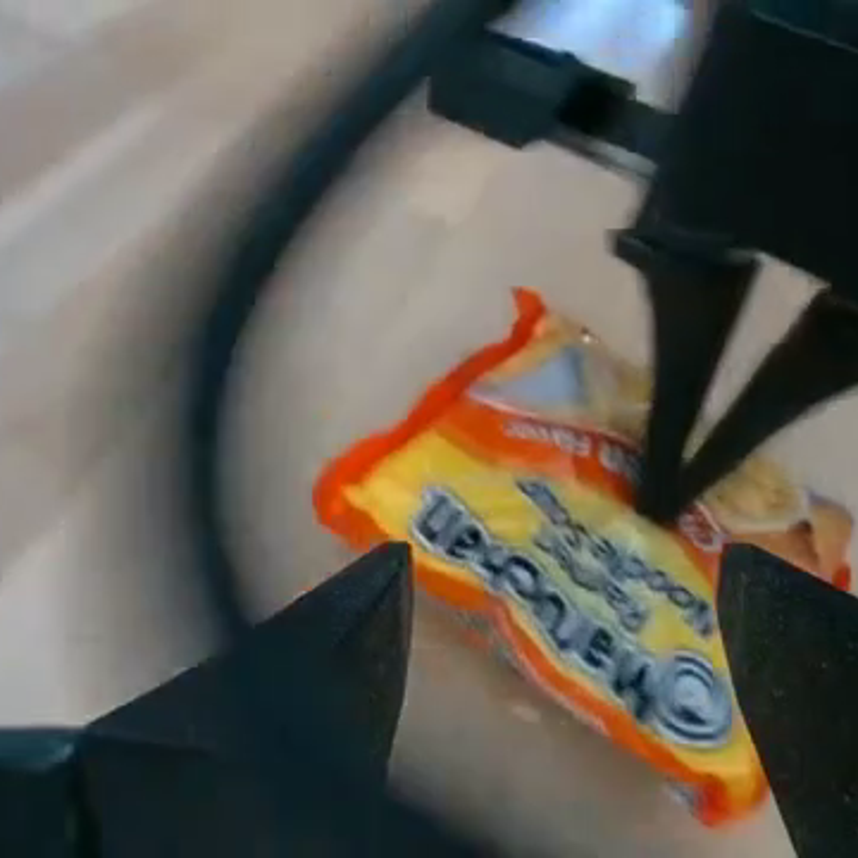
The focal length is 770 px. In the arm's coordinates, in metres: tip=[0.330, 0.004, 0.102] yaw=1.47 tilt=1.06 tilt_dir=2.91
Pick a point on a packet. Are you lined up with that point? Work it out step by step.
Packet: pixel (496, 480)
Spot straight below the gripper: (434, 788)
Error right in the image ≈ 0.011 m
Error up in the image ≈ 0.082 m
Image right, in the arm's axes = (cos(yaw), sin(yaw)) = (cos(1.47), sin(1.47)) = (0.101, 0.995)
Image up, in the arm's axes = (-sin(yaw), cos(yaw)) = (-0.995, 0.101)
Move = error right * image right + error up * image up = 0.011 * (0.101, 0.995) + 0.082 * (-0.995, 0.101) = (-0.080, 0.019) m
New position = tip + move = (0.330, 0.004) + (-0.080, 0.019) = (0.250, 0.023) m
Length of the move = sqrt((-0.080)^2 + 0.019^2) = 0.082 m
Lined up (within 0.02 m)? 0.082 >= 0.02, so no
